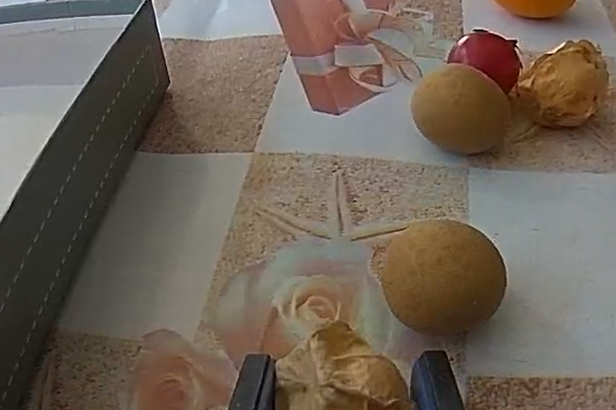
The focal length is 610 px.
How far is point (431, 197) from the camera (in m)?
0.163
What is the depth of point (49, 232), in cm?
13.2
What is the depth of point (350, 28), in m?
0.223
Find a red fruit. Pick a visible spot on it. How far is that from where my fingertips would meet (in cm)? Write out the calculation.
Where the fingertips would meet: at (341, 382), depth ≈ 13.1 cm
Red fruit: at (485, 51), depth ≈ 17.7 cm
Forward = object depth − fingertip depth = 17.7 − 13.1 = 4.6 cm
Right of the fingertips ≈ 4.4 cm
Down from the fingertips ≈ -8.8 cm
Straight-line distance = √(forward² + right² + down²) = √(4.6² + 4.4² + (-8.8)²) = 10.9 cm
